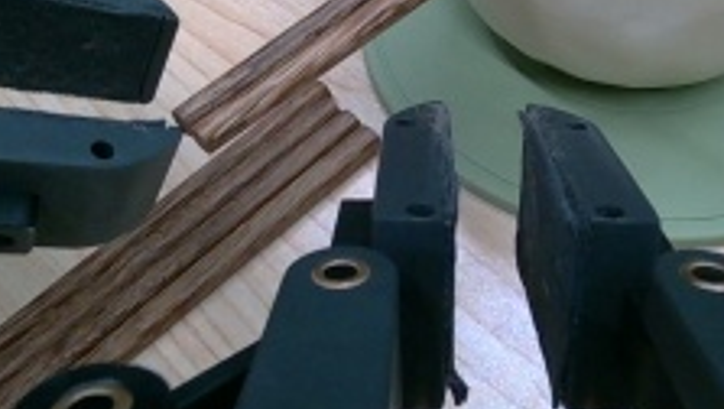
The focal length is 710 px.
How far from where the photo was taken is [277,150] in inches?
7.33

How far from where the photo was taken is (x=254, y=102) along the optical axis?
106 millimetres

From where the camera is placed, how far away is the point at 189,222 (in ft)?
0.579

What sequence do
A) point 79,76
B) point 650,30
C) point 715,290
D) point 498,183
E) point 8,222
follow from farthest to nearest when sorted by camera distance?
point 498,183, point 650,30, point 79,76, point 8,222, point 715,290

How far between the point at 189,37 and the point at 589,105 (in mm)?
123

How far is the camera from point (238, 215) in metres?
0.177

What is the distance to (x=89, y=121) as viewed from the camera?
98mm

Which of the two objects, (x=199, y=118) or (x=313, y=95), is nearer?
(x=199, y=118)

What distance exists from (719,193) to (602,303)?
121 mm

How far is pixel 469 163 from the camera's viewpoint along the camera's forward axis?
0.595ft

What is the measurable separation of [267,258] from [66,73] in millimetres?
68

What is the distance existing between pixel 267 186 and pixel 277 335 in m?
0.117

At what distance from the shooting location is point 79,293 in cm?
16.9

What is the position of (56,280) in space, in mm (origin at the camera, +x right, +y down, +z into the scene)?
(-70, 17, 172)

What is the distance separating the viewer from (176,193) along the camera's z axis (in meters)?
0.182

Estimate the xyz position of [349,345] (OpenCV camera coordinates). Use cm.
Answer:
(-0.1, 1.2, 6.3)

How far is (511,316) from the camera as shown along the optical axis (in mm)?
162

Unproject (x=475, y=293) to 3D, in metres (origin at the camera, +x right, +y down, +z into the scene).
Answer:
(0.027, 0.021, 0.166)

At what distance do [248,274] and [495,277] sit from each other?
0.059 metres

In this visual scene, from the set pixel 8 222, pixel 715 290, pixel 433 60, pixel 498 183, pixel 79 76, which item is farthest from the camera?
pixel 433 60

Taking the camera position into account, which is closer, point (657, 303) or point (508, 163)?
point (657, 303)

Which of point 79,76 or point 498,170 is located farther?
point 498,170

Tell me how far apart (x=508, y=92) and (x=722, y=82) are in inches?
2.41
